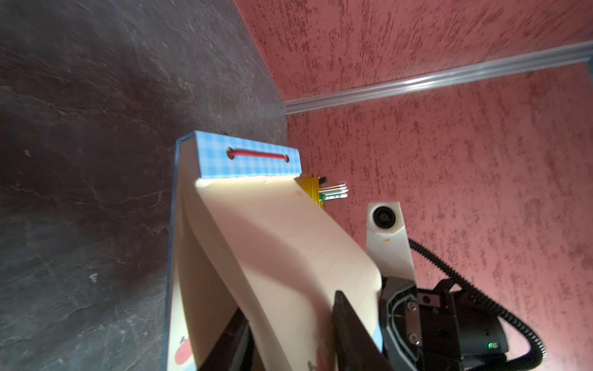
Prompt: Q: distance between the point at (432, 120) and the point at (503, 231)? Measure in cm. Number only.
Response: 37.8

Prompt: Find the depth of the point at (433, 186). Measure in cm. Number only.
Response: 67.4

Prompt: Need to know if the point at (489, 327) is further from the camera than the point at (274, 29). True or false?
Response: False.

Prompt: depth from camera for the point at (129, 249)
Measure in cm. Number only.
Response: 16.6

